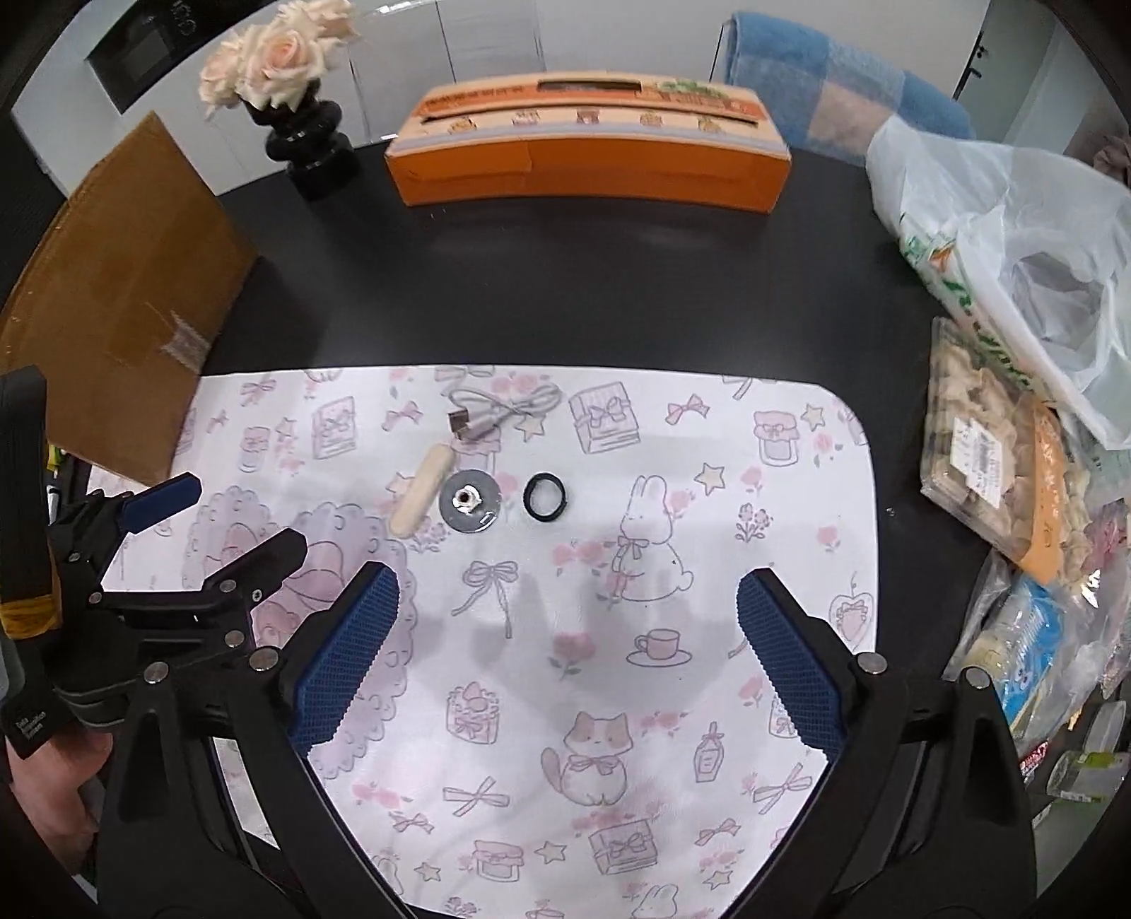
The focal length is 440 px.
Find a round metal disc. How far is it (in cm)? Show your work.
Location: (465, 522)
Endpoints: (469, 469), (469, 532)
Apparent span = 532 − 469 = 63 px
Actual span ≈ 3.8 cm
Depth = focal length × actual span ÷ apparent span = 440 × 3.8 ÷ 63 = 26.5 cm
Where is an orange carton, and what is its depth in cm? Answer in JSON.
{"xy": [618, 135], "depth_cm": 27.1}
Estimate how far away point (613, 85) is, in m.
0.300
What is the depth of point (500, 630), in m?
0.231
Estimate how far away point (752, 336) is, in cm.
28.3
